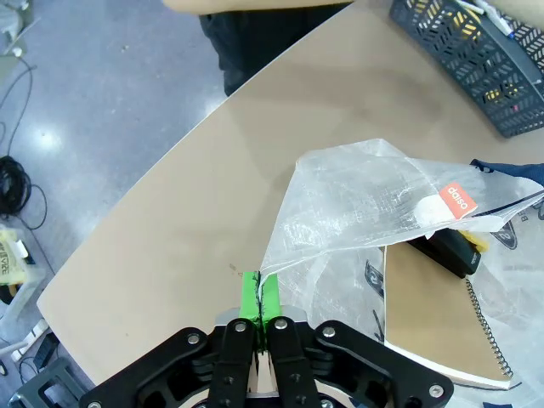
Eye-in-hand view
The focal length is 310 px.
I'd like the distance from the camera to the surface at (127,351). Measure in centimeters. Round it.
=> approx. 38 centimeters
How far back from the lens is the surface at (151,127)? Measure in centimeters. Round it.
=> approx. 134 centimeters
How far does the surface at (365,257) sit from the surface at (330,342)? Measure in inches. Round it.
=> approx. 11 inches
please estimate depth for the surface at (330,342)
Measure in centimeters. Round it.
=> approx. 10 centimeters
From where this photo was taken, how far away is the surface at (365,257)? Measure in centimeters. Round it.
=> approx. 35 centimeters
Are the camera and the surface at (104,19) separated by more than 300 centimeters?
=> no
